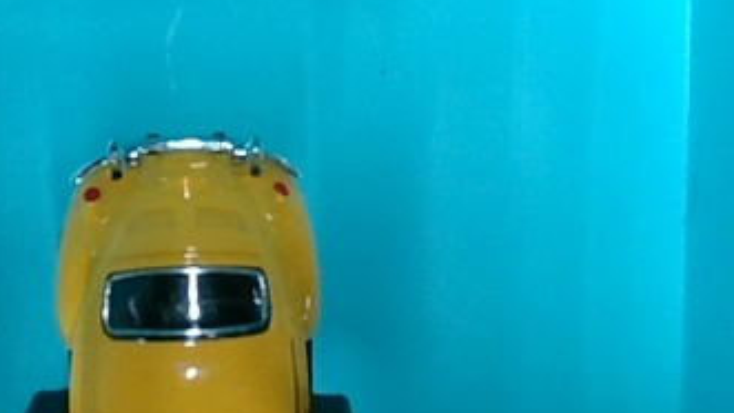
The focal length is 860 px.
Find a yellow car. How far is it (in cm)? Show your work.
Location: (189, 296)
Edge pixels: (72, 390), (310, 387)
Size in pixels = sqrt((310 - 72)^2 + (390 - 387)^2) = 238 px
True size: about 4.0 cm
Depth = focal length * true size / size in pixels = 860 * 4.0 / 238 = 14.5 cm
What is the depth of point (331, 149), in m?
0.21
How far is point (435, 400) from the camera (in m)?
0.22
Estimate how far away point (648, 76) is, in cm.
23.0
